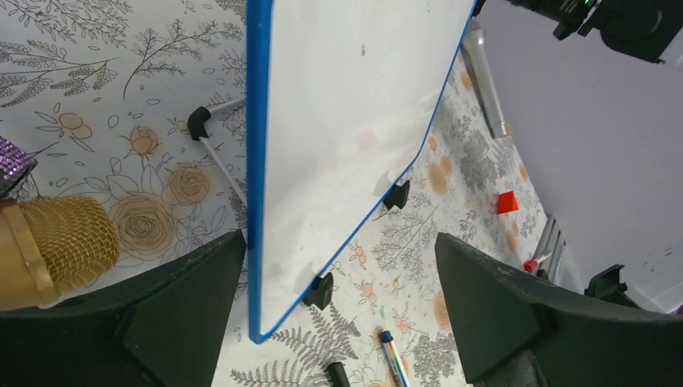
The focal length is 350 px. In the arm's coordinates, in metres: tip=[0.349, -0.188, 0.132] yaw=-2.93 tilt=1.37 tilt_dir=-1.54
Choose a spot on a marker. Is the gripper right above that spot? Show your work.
Marker: at (392, 354)
Spot straight below the gripper: (218, 280)
Error right in the picture ≈ 0.169 m
Error up in the picture ≈ -0.046 m
Picture right, in the arm's axes = (cos(yaw), sin(yaw)) = (cos(-2.93), sin(-2.93)) = (-0.978, -0.210)
Picture up, in the arm's axes = (-sin(yaw), cos(yaw)) = (0.210, -0.978)
Move = error right × picture right + error up × picture up = 0.169 × (-0.978, -0.210) + (-0.046) × (0.210, -0.978) = (-0.175, 0.009) m
Target = tip + move = (0.349, -0.188) + (-0.175, 0.009) = (0.174, -0.179) m
Length of the move = √((-0.175)² + 0.009²) = 0.175 m
Lined up (within 0.02 m)? 0.175 ≥ 0.02, so no
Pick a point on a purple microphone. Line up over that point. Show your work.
Purple microphone: at (18, 161)
Spot straight below the gripper: (218, 280)
Error right in the picture ≈ -0.115 m
Error up in the picture ≈ 0.033 m
Picture right, in the arm's axes = (cos(yaw), sin(yaw)) = (cos(-2.93), sin(-2.93)) = (-0.978, -0.210)
Picture up, in the arm's axes = (-sin(yaw), cos(yaw)) = (0.210, -0.978)
Move = error right × picture right + error up × picture up = -0.115 × (-0.978, -0.210) + 0.033 × (0.210, -0.978) = (0.119, -0.008) m
Target = tip + move = (0.349, -0.188) + (0.119, -0.008) = (0.468, -0.196) m
Length of the move = √(0.119² + (-0.008)²) = 0.119 m
Already lined up (within 0.02 m)? 0.119 ≥ 0.02, so no
